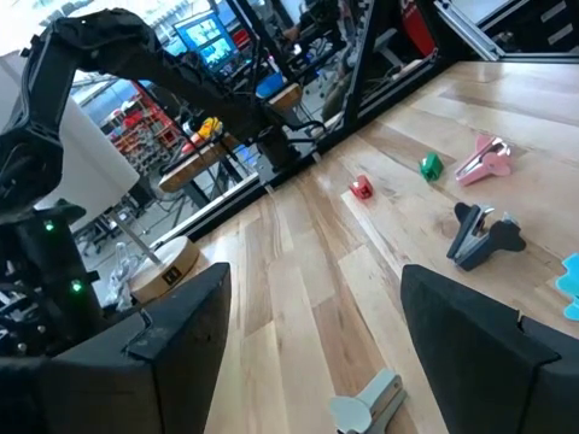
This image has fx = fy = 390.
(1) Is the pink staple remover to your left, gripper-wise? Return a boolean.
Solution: False
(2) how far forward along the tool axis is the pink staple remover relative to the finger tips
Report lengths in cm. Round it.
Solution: 28
